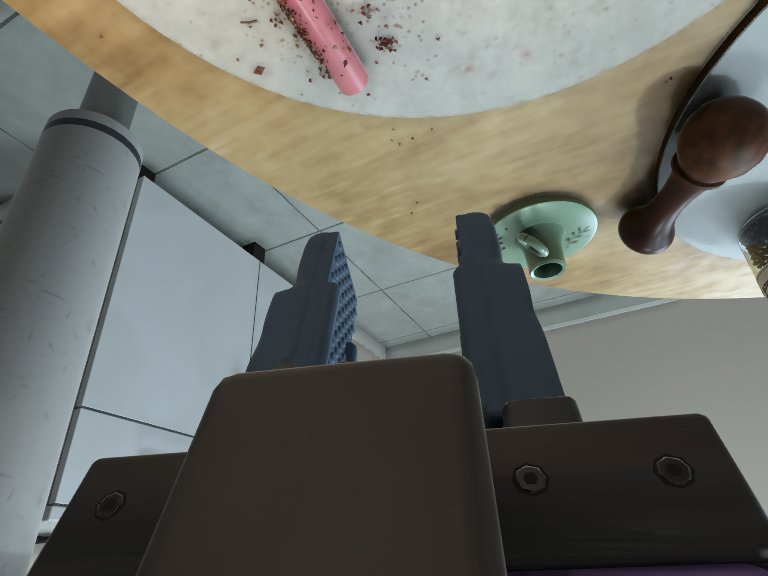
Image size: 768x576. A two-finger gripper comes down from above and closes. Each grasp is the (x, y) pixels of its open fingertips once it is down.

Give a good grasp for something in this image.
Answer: [[503, 246], [574, 227]]

